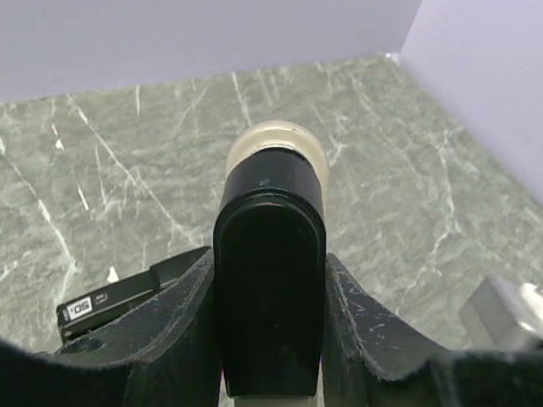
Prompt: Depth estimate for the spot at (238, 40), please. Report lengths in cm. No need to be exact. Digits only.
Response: 70

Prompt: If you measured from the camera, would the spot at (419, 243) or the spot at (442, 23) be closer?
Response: spot at (419, 243)

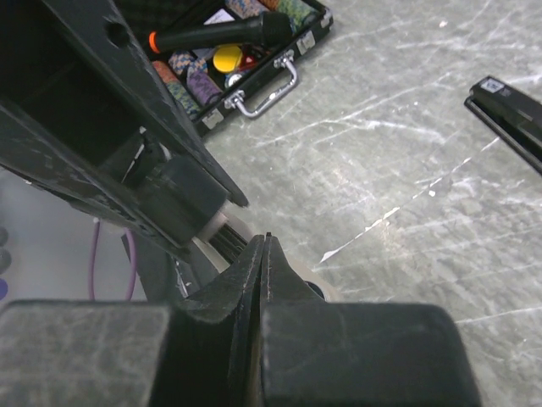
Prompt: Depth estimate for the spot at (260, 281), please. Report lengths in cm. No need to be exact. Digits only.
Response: 10

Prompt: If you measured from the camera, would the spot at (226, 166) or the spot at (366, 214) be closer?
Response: spot at (366, 214)

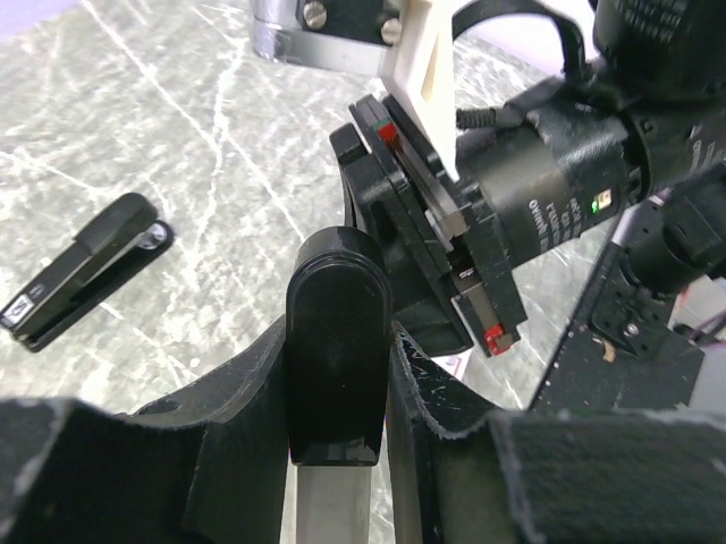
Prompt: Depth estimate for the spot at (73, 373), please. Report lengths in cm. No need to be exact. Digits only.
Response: 35

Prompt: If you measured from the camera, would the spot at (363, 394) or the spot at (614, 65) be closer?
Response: spot at (363, 394)

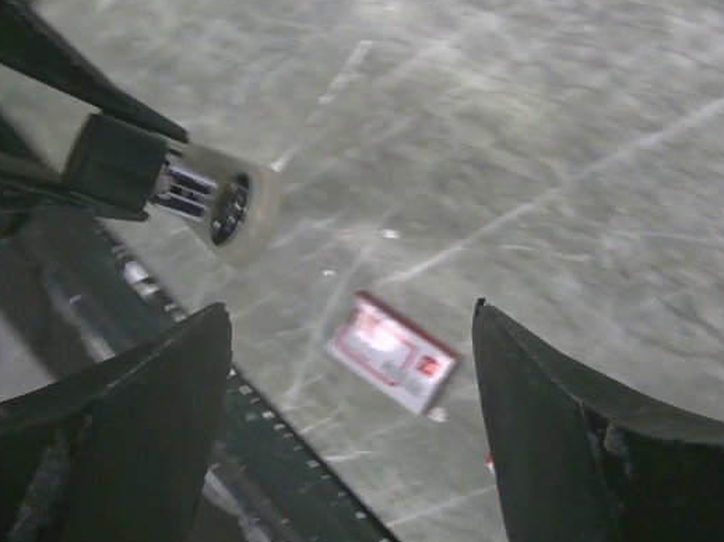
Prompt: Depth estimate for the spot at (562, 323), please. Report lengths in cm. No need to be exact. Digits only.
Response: 29

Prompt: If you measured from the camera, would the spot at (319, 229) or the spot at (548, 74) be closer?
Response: spot at (548, 74)

